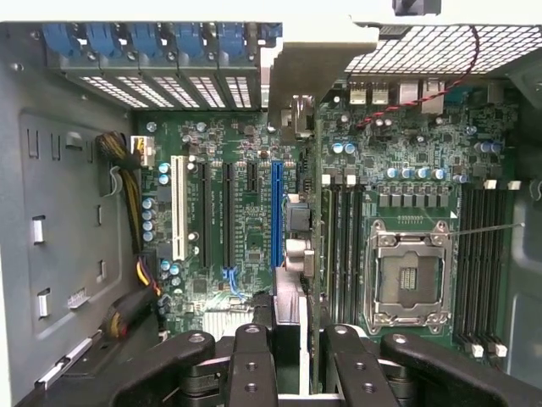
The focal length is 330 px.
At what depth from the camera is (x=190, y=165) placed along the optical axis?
10.75 inches

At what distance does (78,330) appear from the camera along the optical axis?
0.655 ft

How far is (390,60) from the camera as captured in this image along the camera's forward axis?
0.689 feet

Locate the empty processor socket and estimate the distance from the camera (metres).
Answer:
(408, 275), 0.289 metres

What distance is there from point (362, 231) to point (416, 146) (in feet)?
0.281

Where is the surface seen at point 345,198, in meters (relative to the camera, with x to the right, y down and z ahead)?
(0.064, -0.007, 0.280)

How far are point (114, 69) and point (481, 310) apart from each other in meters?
0.334

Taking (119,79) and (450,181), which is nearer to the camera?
(119,79)

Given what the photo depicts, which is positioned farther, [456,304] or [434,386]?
[456,304]

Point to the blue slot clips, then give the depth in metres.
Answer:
(135, 37), 0.155 metres

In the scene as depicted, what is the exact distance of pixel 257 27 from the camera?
15.4 centimetres

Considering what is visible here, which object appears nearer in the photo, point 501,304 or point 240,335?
point 240,335

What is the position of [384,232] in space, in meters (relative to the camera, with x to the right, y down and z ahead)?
(0.098, 0.022, 0.287)

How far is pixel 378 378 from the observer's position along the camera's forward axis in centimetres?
8.0

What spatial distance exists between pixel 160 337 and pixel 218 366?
0.706ft

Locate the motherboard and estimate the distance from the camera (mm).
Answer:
(424, 153), 283 mm

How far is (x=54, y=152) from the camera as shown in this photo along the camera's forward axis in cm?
17.8

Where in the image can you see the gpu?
(292, 213)

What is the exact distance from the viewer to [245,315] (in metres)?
0.290

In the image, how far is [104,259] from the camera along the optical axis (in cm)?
23.4

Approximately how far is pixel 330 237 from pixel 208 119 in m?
0.143
